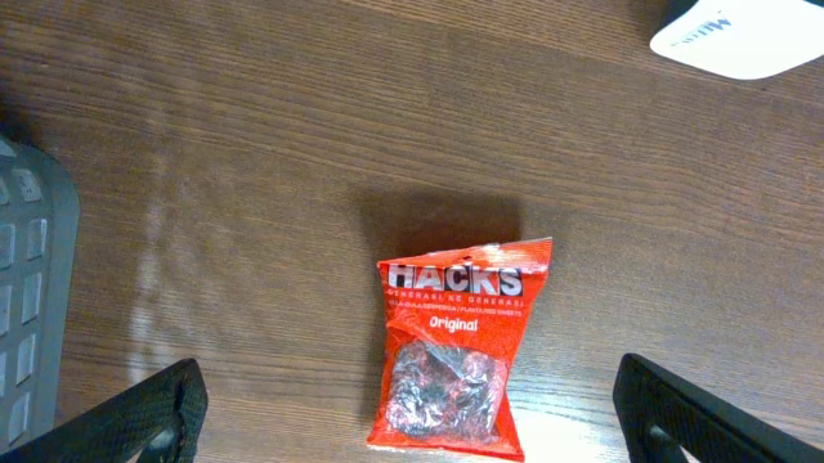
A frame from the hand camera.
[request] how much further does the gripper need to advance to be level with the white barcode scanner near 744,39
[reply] approx. 20.3 centimeters
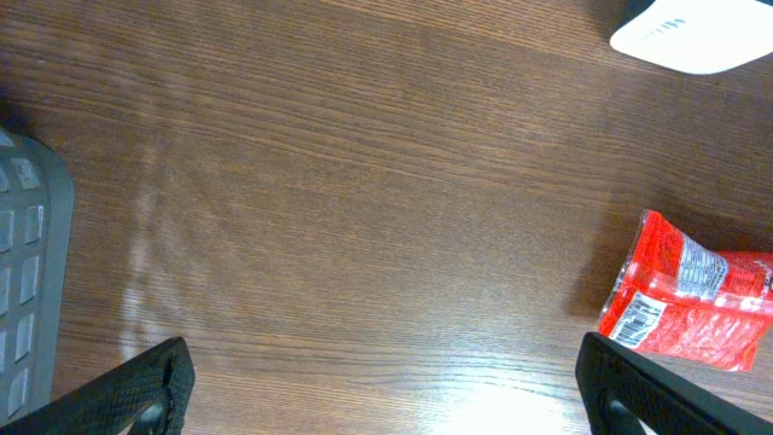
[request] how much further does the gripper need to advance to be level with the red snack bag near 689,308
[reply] approx. 15.8 centimeters
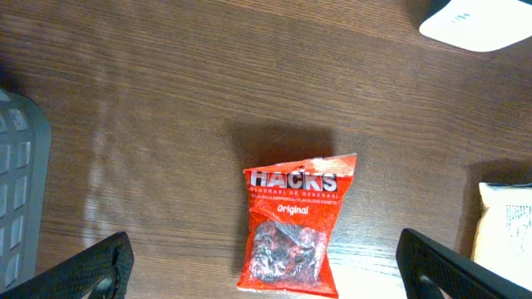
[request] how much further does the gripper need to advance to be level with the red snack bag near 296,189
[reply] approx. 15.6 centimeters
